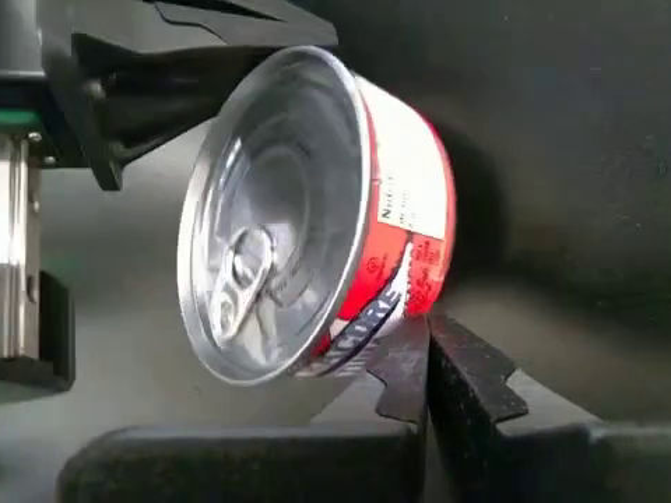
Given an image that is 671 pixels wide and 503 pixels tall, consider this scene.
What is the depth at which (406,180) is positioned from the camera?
0.345ft

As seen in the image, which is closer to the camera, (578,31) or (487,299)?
(578,31)

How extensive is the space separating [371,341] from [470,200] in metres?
0.058

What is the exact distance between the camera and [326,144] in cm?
11.5

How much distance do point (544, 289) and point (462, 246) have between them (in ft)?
0.092

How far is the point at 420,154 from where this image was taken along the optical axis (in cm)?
11.1

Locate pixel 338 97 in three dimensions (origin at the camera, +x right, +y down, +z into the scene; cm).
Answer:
(0.1, -3.8, 11.1)

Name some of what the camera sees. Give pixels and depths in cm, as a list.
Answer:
- silver pull-tab lid (308, 217): 11.8 cm

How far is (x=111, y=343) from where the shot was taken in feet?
0.865

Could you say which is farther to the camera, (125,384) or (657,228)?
(125,384)

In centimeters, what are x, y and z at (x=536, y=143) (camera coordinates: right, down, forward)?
(5.7, -3.1, 12.4)

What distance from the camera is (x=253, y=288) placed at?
129mm

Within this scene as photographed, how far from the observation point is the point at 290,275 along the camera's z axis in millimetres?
121

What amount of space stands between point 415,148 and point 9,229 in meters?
0.092

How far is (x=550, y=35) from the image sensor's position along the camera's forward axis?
0.389 ft

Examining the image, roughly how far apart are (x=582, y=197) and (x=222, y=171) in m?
0.105

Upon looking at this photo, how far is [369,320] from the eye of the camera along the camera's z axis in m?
0.106

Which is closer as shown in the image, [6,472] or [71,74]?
[71,74]
